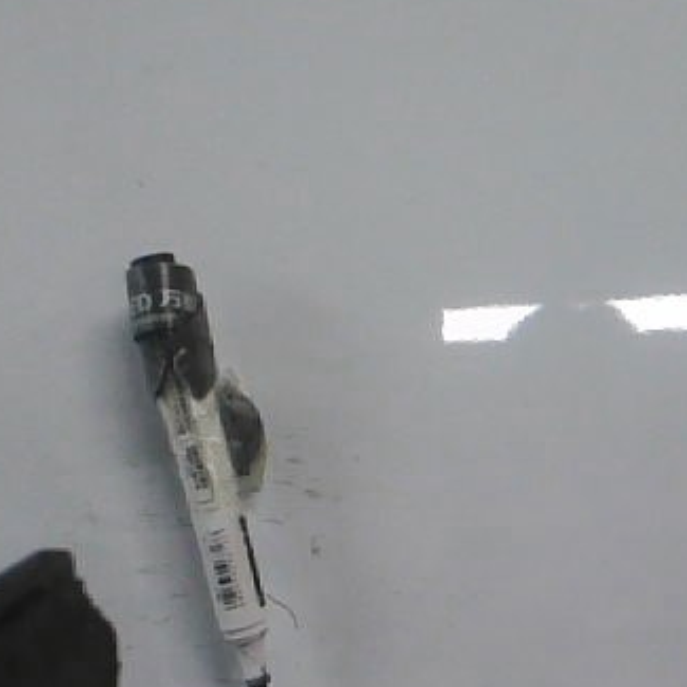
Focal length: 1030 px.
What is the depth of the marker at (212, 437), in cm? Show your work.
Real size ≈ 11.1 cm
Edge pixels: (159, 254), (265, 615)
Size in the image = sqrt((265 - 159)^2 + (615 - 254)^2) = 376 px
Distance from the camera = focal length * real size / size in the image = 1030 * 11.1 / 376 = 30.4 cm
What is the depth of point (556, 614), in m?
0.336
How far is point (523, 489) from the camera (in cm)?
33.5
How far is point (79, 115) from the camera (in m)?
0.325
